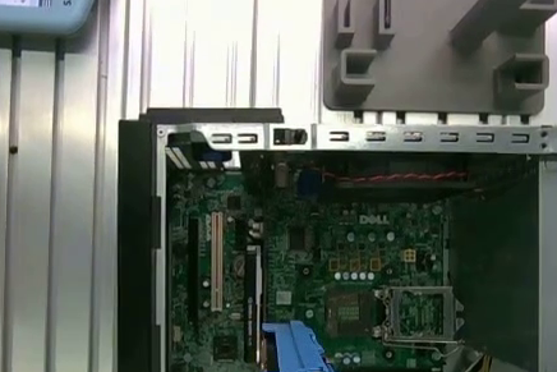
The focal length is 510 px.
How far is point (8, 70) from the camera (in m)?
0.47
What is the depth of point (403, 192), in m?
0.36
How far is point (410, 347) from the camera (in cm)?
44.7
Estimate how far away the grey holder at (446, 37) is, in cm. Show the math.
Real size ≈ 20.0 cm
Edge pixels: (325, 23), (542, 26)
Size in the image = √((542 − 325)² + (26 − 23)²) = 217 px
Depth = focal length × real size ÷ size in the image = 510 × 20.0 ÷ 217 = 47.0 cm
